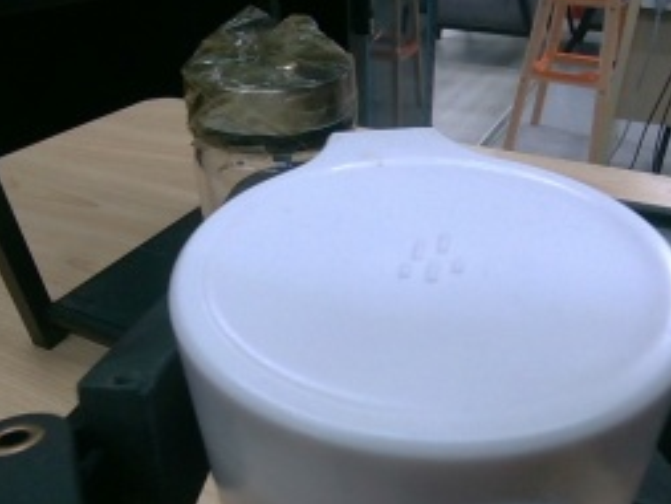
Which has the larger distance to the camera, the jar at (433, 340) or the lid at (266, 96)?
[A] the jar
[B] the lid
Answer: B
Which is closer: the surface at (563, 67), the surface at (526, 33)?
[A] the surface at (563, 67)
[B] the surface at (526, 33)
Answer: A
Is the surface at (184, 171) out past 70cm from the camera?
[A] No
[B] Yes
Answer: A
